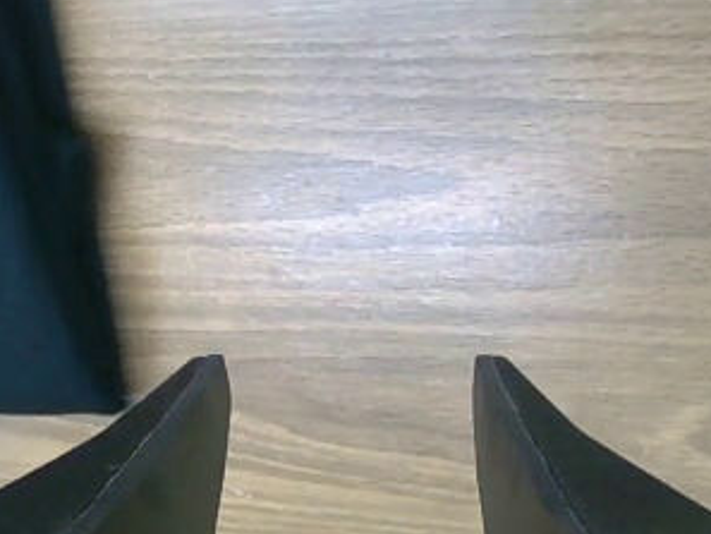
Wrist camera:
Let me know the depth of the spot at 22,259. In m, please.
0.294 metres
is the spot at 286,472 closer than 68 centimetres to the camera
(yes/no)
yes
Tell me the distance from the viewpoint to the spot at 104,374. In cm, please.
30.7 centimetres
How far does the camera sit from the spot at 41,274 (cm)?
29.3 centimetres
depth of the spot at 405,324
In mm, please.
258 millimetres
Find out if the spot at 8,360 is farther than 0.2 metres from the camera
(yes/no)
yes
